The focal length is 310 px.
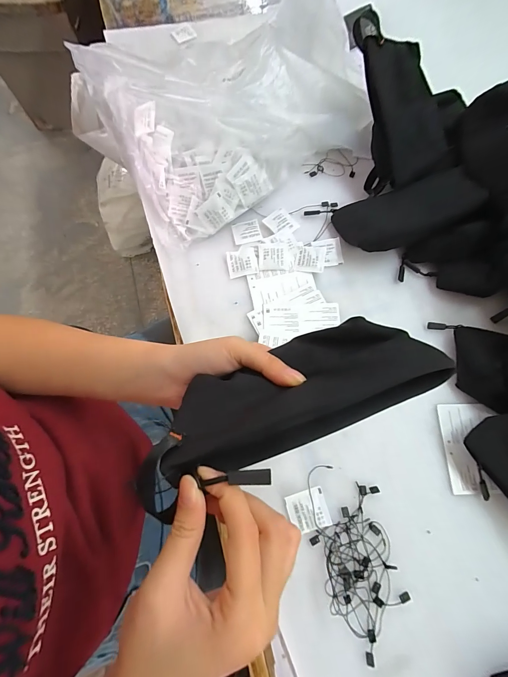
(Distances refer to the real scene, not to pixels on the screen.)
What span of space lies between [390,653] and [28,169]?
6.772ft

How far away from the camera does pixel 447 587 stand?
327 mm

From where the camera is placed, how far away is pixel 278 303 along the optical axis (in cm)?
42.7

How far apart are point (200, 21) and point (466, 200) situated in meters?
0.642

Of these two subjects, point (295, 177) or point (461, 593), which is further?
point (295, 177)

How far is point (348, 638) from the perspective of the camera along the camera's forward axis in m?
0.314

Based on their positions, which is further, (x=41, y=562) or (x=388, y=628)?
(x=388, y=628)

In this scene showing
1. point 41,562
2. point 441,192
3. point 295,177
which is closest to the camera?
point 41,562

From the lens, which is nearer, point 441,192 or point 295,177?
point 441,192

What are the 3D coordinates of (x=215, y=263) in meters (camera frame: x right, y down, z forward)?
(-0.054, -0.106, 0.446)

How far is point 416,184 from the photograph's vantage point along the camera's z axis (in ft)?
1.450

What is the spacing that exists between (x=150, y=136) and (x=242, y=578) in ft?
1.696

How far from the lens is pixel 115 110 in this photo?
48.8 centimetres

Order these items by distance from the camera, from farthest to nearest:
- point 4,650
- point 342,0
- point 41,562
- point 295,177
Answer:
point 342,0
point 295,177
point 41,562
point 4,650

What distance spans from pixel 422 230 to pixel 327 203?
0.465 ft

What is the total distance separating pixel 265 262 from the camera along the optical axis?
442 millimetres

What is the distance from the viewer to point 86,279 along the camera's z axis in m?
1.289

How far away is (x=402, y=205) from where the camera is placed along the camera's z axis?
16.96 inches

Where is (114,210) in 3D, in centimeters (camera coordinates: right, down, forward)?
(-51.6, -47.7, 116.5)

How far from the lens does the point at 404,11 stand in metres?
0.754

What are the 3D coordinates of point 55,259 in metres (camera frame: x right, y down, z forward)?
(-0.823, -0.327, 1.303)

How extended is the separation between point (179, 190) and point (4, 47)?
1570 mm

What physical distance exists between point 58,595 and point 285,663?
0.235m
